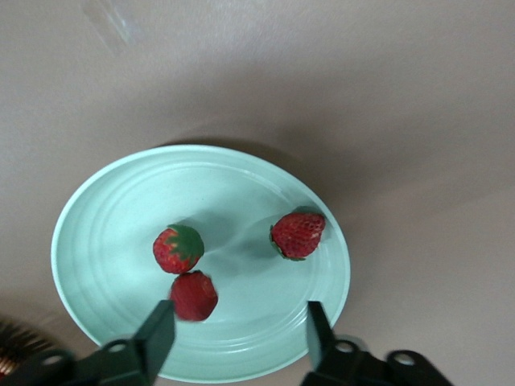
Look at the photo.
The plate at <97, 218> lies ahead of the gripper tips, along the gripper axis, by 42 millimeters.
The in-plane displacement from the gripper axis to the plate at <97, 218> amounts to 96 millimeters to the left and 44 millimeters up.
